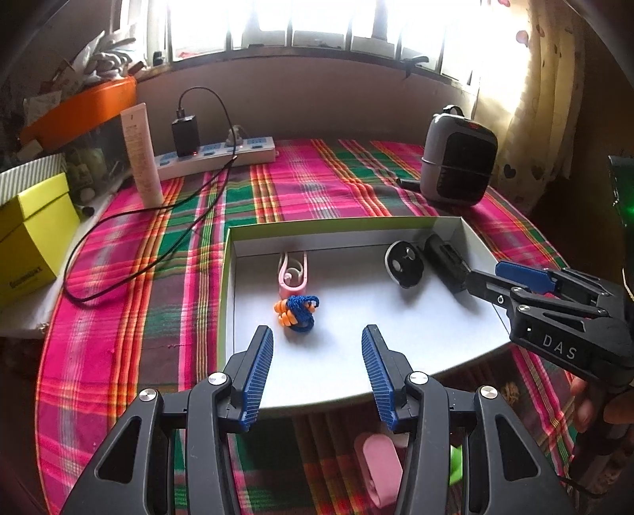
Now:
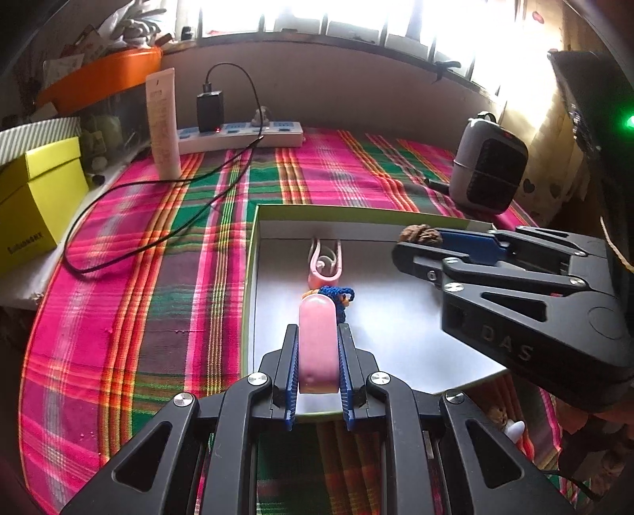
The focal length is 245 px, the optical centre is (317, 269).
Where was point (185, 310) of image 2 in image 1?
[174, 327]
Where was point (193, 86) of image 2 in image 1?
[168, 112]
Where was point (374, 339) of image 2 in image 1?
[341, 339]
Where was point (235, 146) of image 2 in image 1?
[212, 168]
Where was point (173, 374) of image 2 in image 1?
[169, 383]
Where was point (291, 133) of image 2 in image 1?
[263, 149]
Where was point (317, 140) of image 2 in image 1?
[291, 152]
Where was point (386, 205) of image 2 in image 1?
[355, 212]
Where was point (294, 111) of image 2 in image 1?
[267, 125]
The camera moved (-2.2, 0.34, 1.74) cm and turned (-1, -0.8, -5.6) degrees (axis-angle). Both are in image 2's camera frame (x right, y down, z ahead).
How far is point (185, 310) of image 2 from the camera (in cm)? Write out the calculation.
Match in image 1: (174, 327)
Lens distortion: too large to triangulate
Estimated depth ≈ 14.9 cm
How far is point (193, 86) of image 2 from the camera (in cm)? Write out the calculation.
Match in image 1: (168, 112)
Lens distortion: too large to triangulate
Estimated depth ≈ 36.8 cm
